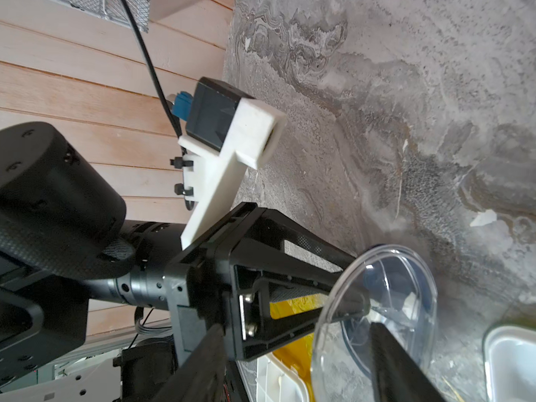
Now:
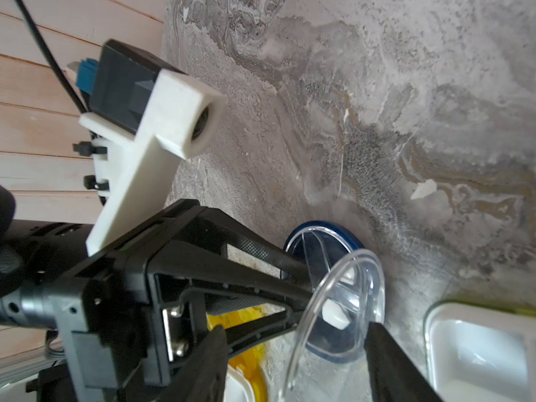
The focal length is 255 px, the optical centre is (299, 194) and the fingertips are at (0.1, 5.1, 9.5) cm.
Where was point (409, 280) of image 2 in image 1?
[467, 301]
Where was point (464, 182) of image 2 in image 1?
[525, 214]
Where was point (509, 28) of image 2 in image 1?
out of view
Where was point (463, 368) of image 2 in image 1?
[523, 388]
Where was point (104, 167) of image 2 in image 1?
[190, 177]
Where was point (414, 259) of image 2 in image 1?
[472, 281]
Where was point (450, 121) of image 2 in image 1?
[511, 157]
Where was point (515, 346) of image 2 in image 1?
out of view
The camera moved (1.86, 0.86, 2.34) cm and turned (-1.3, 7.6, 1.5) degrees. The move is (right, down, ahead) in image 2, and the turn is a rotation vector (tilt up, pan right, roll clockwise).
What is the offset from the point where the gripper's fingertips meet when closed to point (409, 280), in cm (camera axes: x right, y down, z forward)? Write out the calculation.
In image 1: (467, 301)
Lens distortion: small
Corrected for the turn = (467, 301) rotated by (1.3, -7.6, -1.5) degrees = (423, 283)
Disparity in x = 423 - 409 = 14 px
Pixels from centre = 423 - 299 = 124 px
Depth = (focal length · move right - pixels from centre · move ahead) / disparity = (255 · 1.86 - 124 · 2.34) / 14 = (474.3 - 290.16) / 14 = 184.14 / 14 = 13.2 cm
Right of the camera ≈ 5.7 cm
Down from the camera ≈ 4.2 cm
From the fingertips = (right, down, depth) - fingertips = (5.7, 4.2, 13.2) - (0.1, 5.1, 9.5) = (5.6, -0.9, 3.7) cm
If I closed now, would that point be between the fingertips? no
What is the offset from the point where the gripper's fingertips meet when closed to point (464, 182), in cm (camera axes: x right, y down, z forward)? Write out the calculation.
In image 1: (525, 214)
Lens distortion: small, but non-square pixels can throw off triangulation
Depth by eye ≈ 11.1 cm
Right of the camera = (x - centre x) · depth / focal length = (464 - 299) · 11.1 / 255 = 7.2 cm
Down from the camera = (y - centre y) · depth / focal length = (182 - 194) · 11.1 / 255 = -0.5 cm
From the fingertips = (right, down, depth) - fingertips = (7.2, -0.5, 11.1) - (0.1, 5.1, 9.5) = (7.1, -5.6, 1.6) cm
If I closed now, would that point be between the fingertips? no
